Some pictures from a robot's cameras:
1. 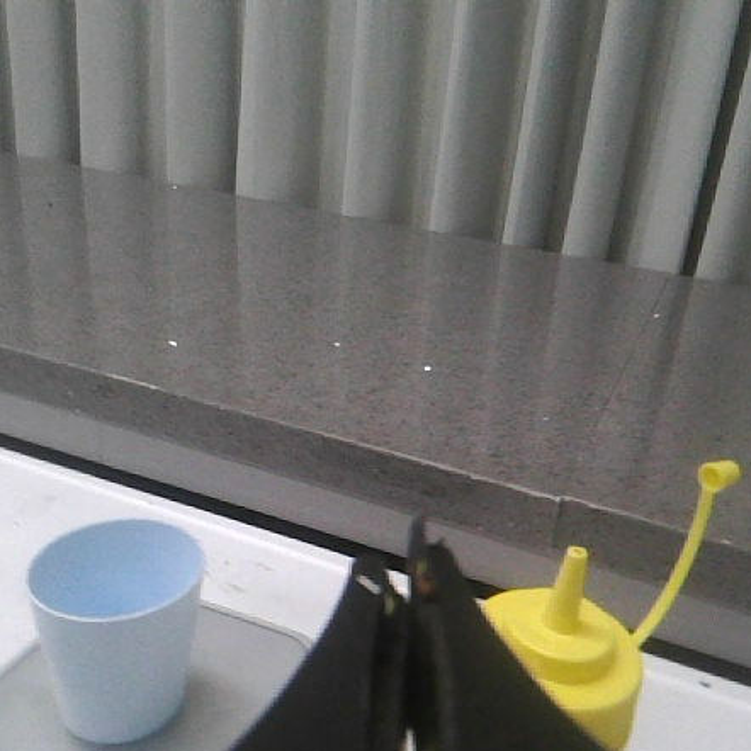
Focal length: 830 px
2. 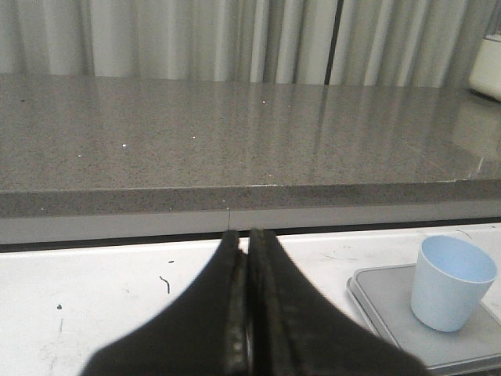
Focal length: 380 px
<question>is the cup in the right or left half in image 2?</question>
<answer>right</answer>
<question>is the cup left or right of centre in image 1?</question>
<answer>left</answer>
